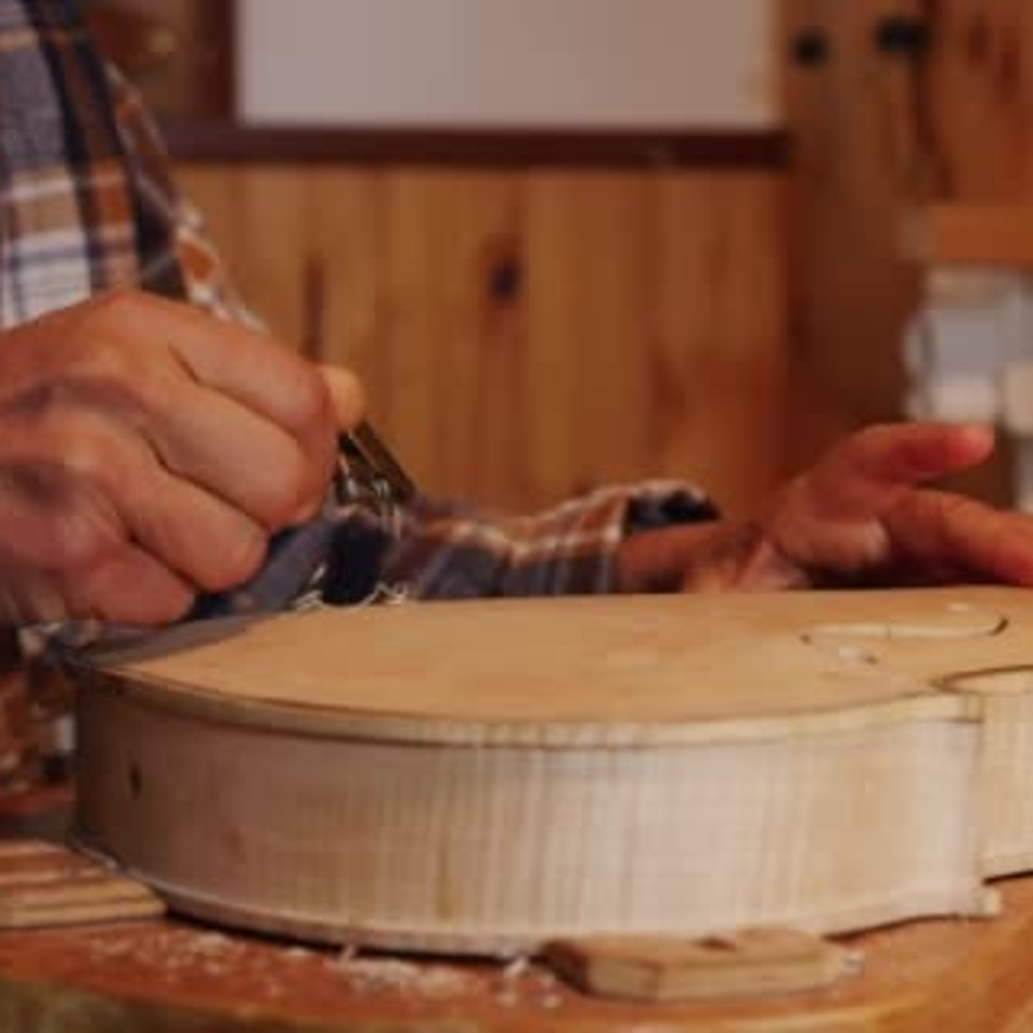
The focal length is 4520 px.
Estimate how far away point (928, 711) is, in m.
0.963
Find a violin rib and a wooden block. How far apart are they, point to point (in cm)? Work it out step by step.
Violin rib: pixel (773, 756), depth ≈ 94.2 cm
Wooden block: pixel (698, 966), depth ≈ 91.2 cm
Offset across the image ≈ 4.4 cm
Depth offset = 94.2 − 91.2 = 3.0 cm
Total distance = √(offset across the image² + depth offset²) = √(4.4² + 3.0²) = 5.3 cm
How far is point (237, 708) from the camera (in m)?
0.955
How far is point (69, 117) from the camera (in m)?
1.345
